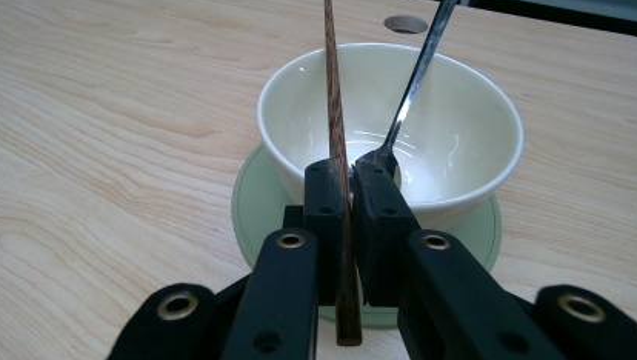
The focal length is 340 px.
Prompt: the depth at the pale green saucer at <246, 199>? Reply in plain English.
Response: Approximately 20.3cm.

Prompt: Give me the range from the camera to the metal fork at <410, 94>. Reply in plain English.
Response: 18.9cm or so.

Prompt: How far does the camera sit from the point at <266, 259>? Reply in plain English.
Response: Approximately 6.5cm.

